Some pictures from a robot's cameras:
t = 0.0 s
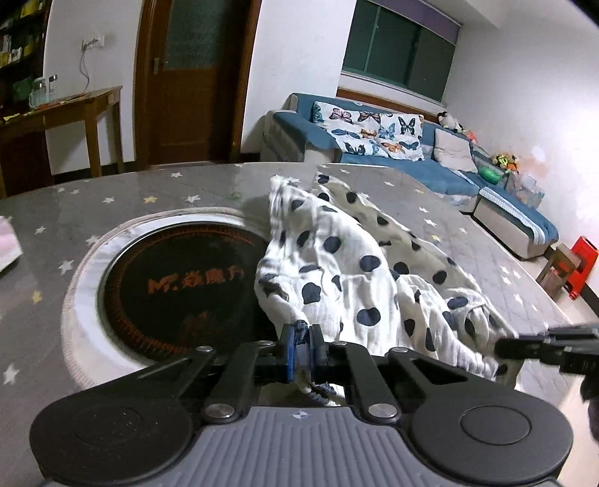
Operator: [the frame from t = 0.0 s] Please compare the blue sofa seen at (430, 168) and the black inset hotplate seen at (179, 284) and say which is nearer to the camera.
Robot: The black inset hotplate.
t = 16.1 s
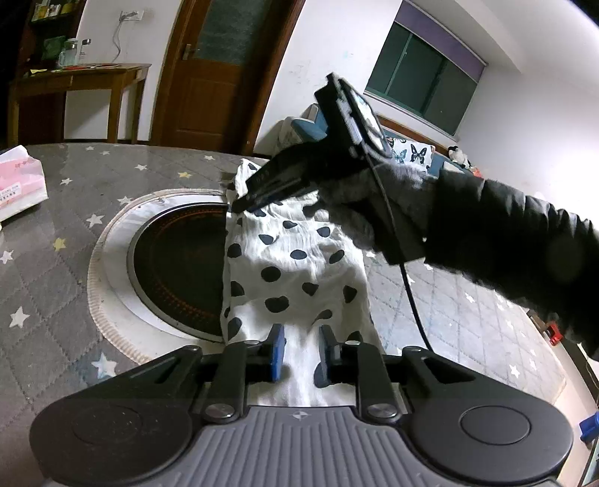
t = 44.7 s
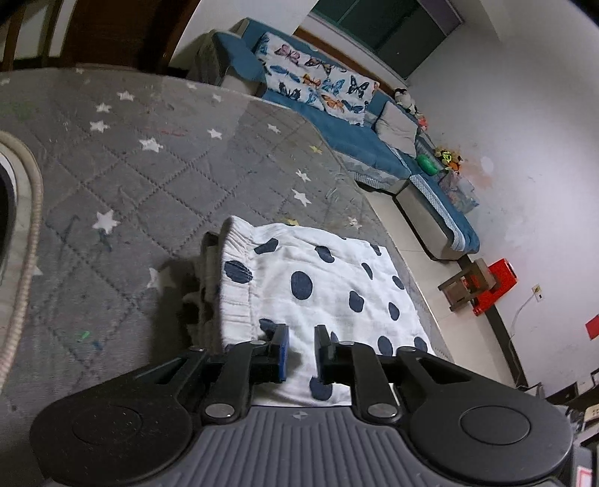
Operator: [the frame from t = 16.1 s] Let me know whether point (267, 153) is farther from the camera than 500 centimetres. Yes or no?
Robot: No.
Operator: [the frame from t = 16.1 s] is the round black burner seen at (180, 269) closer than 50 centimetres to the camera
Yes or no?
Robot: Yes.
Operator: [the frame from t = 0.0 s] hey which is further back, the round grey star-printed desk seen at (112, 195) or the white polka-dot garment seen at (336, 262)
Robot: The round grey star-printed desk.
